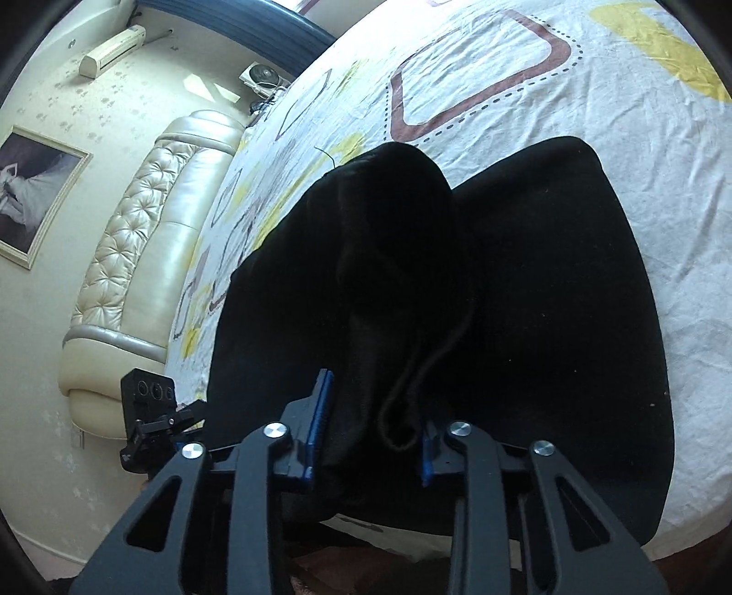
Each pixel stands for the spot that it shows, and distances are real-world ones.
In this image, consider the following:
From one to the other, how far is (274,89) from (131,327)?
7.481 ft

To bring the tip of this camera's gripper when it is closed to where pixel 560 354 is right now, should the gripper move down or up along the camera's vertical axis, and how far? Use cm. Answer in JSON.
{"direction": "up", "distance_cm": 2.1}

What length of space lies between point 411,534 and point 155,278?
1.310 metres

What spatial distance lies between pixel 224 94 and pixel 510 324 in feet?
9.482

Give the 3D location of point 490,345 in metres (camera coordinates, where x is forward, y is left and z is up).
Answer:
(0.096, -0.045, -0.014)

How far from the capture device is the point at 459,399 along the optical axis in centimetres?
10.2

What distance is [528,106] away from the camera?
13.4cm

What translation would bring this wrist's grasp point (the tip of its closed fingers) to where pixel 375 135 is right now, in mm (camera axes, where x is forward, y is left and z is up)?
(133, -6, 220)

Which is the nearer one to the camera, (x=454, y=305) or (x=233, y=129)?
(x=454, y=305)

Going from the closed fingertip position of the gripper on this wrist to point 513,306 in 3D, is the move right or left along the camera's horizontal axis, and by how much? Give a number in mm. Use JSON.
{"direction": "right", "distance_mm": 50}

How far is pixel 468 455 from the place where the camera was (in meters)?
0.061

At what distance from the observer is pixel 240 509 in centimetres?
4.6

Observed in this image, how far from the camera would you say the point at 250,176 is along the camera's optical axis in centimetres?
73.1

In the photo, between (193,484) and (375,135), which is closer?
(193,484)

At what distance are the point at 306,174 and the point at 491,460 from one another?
40.4cm

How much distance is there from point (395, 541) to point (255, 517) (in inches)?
6.74

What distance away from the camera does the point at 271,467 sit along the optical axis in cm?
6.4

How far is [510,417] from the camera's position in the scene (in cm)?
8.7

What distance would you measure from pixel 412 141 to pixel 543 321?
0.198m

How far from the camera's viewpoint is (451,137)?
0.180 meters

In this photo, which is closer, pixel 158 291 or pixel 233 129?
pixel 158 291

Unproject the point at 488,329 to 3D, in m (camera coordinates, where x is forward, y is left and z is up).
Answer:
(0.097, -0.044, -0.008)

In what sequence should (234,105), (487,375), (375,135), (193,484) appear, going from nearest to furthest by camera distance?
(193,484)
(487,375)
(375,135)
(234,105)

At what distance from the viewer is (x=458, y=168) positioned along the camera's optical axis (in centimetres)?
16.8

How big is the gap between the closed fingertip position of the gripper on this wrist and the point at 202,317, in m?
0.661

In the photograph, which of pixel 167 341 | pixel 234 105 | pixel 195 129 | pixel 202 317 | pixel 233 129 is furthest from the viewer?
pixel 234 105

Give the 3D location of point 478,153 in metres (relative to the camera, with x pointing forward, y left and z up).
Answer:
(0.157, -0.073, 0.102)
